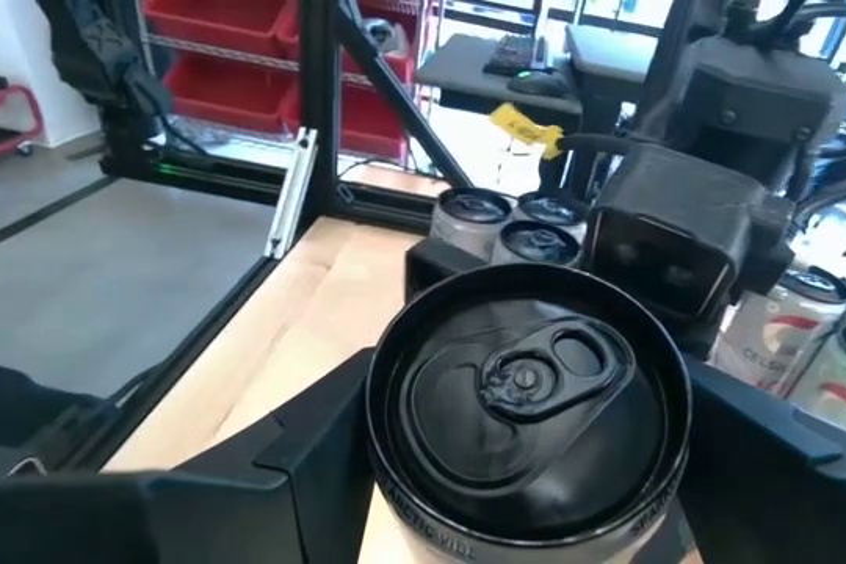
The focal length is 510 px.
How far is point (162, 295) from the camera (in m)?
1.688
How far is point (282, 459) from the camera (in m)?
0.061
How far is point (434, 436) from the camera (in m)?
0.082
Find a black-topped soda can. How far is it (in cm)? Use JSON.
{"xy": [528, 383], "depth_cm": 8.5}
